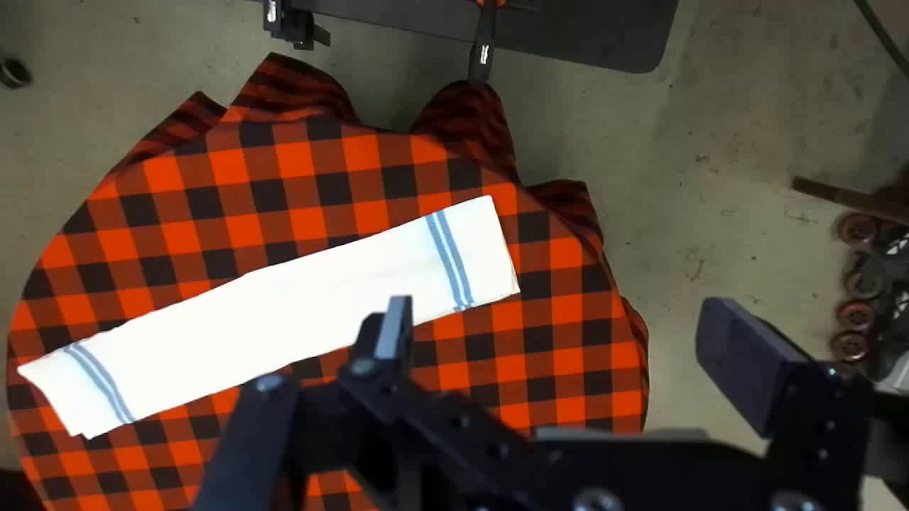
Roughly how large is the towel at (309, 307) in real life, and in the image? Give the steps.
True span ≈ 67.5 cm
Edge pixels: (47, 396), (504, 241)
Span in pixels = √((504 − 47)² + (396 − 241)²) = 483 px
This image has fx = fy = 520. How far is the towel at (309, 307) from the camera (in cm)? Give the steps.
Depth = focal length × true span / span in pixels = 520 × 67.5 / 483 = 72.7 cm
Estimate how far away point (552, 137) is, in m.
1.314
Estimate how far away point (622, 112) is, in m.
1.287
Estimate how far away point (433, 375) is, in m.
0.734
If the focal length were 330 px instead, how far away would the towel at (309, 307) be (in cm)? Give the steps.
Depth = focal length × true span / span in pixels = 330 × 67.5 / 483 = 46.1 cm
